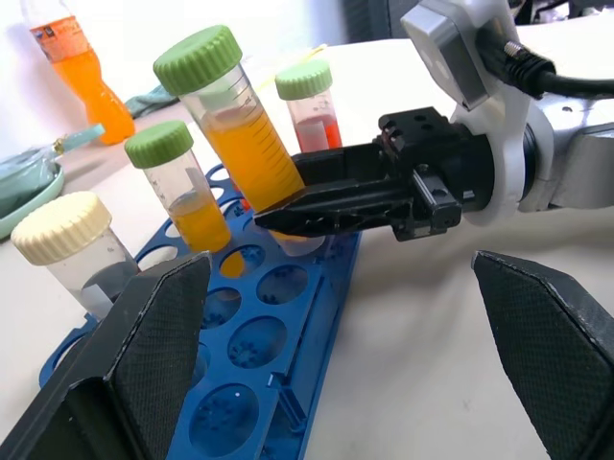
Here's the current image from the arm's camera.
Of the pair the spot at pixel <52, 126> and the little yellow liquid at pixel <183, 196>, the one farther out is the spot at pixel <52, 126>.
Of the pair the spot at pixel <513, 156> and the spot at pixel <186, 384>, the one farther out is the spot at pixel <513, 156>.
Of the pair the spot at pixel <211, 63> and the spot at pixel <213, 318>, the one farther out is the spot at pixel <213, 318>.
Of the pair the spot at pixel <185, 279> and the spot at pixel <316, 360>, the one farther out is the spot at pixel <316, 360>.
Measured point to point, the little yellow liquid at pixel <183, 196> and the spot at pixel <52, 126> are 56.1 centimetres apart.
